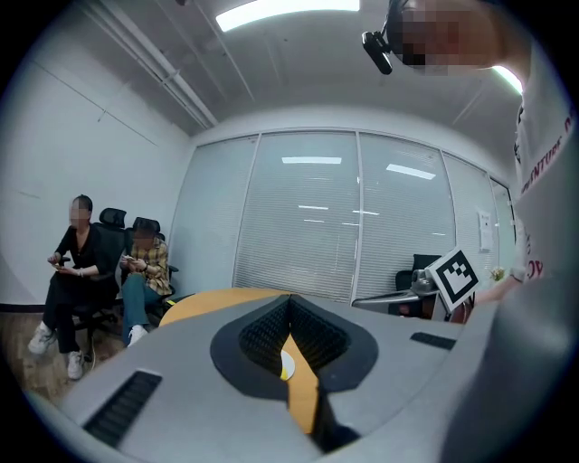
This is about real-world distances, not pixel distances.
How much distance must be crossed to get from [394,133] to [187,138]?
284.0cm

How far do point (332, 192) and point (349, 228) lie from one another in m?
0.348

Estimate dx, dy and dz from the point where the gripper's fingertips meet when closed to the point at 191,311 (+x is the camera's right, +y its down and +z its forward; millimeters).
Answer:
(-443, 315, 370)

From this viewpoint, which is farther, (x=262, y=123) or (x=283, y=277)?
(x=262, y=123)

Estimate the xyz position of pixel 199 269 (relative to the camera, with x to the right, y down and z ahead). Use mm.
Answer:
(-987, 439, 1326)

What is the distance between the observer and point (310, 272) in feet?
3.536

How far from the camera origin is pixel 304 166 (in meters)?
1.234

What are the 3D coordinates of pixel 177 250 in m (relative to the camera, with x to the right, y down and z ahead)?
(-1.398, 0.260, 1.437)

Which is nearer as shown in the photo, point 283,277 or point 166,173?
point 283,277

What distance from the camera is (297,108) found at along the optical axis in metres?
1.373

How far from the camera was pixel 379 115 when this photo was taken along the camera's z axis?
1.152 m

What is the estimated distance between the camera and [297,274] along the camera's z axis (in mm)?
1097

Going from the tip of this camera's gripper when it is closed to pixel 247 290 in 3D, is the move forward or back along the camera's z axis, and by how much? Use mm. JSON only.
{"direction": "forward", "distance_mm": 831}

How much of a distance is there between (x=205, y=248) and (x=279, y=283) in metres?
0.883

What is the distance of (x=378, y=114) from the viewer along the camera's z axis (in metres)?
1.155

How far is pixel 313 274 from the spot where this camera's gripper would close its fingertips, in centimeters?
103.0

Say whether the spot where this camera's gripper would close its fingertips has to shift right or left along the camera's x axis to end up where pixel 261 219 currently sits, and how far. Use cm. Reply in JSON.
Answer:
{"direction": "left", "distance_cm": 26.3}

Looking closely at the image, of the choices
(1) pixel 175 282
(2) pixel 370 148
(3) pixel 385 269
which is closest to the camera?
(3) pixel 385 269

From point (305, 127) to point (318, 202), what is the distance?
891 millimetres

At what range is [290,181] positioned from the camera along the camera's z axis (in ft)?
4.065

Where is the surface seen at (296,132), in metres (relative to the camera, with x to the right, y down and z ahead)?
(0.085, -1.076, 1.322)

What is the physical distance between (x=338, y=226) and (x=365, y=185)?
0.448m

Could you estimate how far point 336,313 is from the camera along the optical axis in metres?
0.073

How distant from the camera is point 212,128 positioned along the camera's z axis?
163.4cm

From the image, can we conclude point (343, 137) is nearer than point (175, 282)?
Yes

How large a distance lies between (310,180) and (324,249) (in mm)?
628

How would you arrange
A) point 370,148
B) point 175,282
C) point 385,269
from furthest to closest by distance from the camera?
point 175,282
point 370,148
point 385,269
